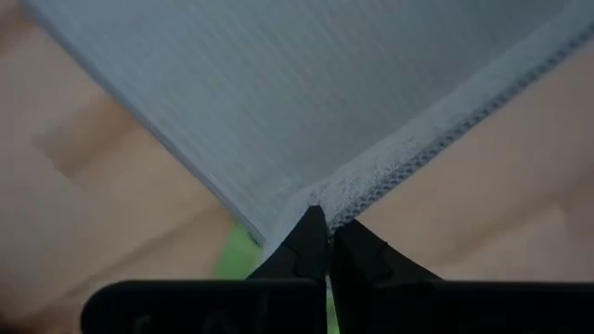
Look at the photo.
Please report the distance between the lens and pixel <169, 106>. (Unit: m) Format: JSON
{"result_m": 0.182}
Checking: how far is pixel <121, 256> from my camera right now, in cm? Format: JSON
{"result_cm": 21.6}
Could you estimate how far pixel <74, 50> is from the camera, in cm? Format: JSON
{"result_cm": 16.9}
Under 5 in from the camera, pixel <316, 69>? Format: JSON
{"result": false}
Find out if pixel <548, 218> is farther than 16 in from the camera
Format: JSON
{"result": false}
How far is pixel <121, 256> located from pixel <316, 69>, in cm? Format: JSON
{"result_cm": 18.9}
